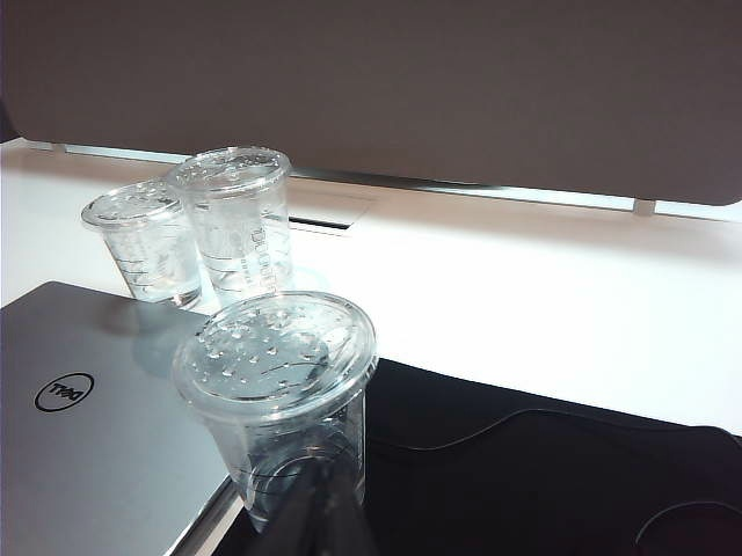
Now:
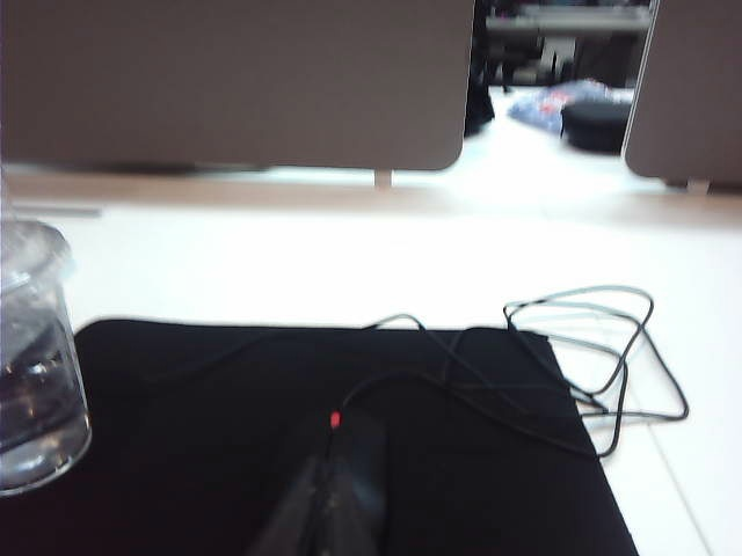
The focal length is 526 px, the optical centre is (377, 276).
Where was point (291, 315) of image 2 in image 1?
[551, 383]
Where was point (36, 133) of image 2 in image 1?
[294, 139]
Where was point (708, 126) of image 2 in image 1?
out of view
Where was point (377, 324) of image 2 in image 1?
[661, 418]
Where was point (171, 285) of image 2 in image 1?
[419, 321]
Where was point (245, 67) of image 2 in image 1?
[504, 81]
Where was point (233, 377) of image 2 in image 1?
[497, 457]
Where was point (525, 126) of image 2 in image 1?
out of view
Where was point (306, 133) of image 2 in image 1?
[560, 152]
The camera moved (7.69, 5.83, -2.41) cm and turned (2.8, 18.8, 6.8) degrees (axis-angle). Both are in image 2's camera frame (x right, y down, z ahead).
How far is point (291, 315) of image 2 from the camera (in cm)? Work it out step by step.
Same point in image 1: (551, 383)
Lens distortion: small
Without the rotation = (551, 383) rotated by (-2.8, -18.8, -6.8) degrees = (386, 393)
Disparity in x = 386 − 291 = 95 px
Pixels from centre = 386 − 377 = 9 px
Depth = (focal length × move right − pixels from centre × move ahead) / disparity = (526 × 7.69 − 9 × (-2.41)) / 95 = (4044.94 − (-21.69)) / 95 = 4066.63 / 95 = 42.8 cm
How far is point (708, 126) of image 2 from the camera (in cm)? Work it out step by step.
Same point in image 1: out of view, so can't triangulate
Depth ≈ 62.4 cm
